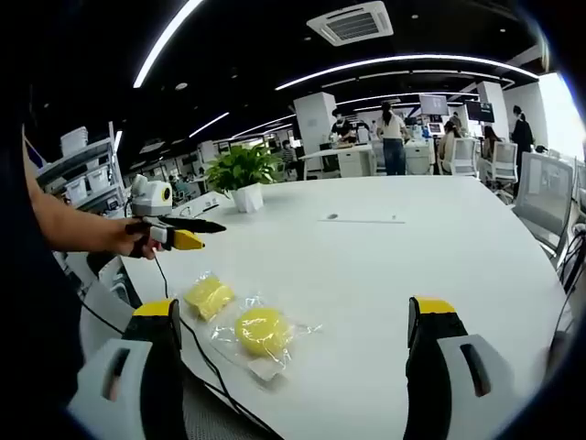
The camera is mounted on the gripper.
**From where this photo was taken, how far away is the spot at pixel 378,107?**
about 540.8 cm

**Which is the far one, the round block near 262,329 or the white table near 384,267?**
the white table

**quick check: the squarish block near 209,297 or the spot at pixel 420,99 closer to cam?**
the squarish block near 209,297

**distance camera the spot at pixel 167,231**
about 23.0 cm

**Can you estimate how far the white table near 384,267 is from the spot at pixel 321,358?**
about 22.8 cm

